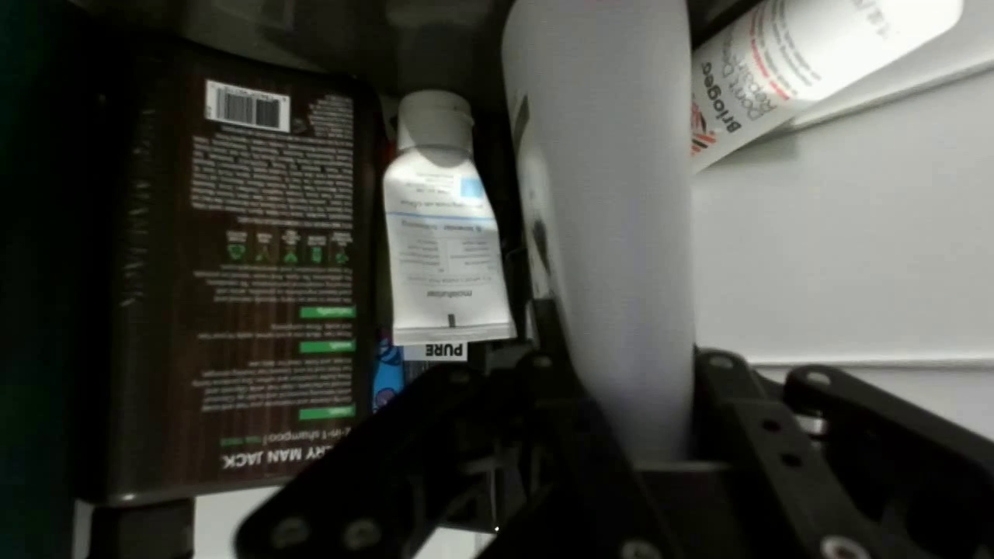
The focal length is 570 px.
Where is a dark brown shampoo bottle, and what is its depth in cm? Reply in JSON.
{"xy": [241, 295], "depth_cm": 17.3}
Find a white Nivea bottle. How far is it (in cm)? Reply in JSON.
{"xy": [613, 195], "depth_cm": 12.1}
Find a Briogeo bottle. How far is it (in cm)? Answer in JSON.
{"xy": [777, 78], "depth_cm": 15.2}
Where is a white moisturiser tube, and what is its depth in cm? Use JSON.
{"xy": [446, 248], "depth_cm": 20.9}
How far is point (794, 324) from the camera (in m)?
0.175
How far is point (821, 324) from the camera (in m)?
0.169
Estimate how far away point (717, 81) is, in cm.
16.1
